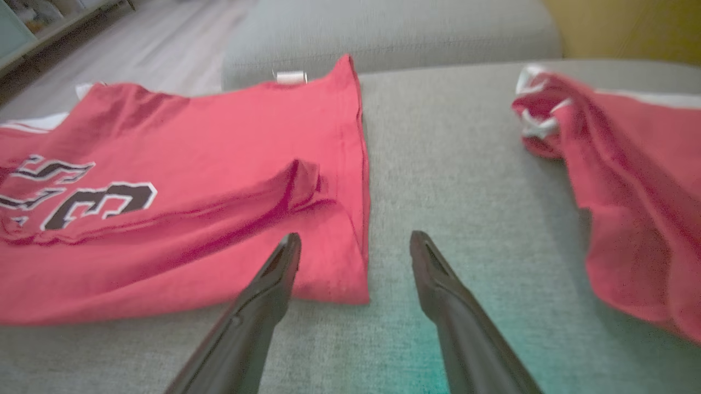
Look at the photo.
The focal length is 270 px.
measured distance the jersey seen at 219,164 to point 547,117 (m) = 0.209
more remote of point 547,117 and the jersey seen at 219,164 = jersey seen at 219,164
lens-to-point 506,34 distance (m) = 0.375
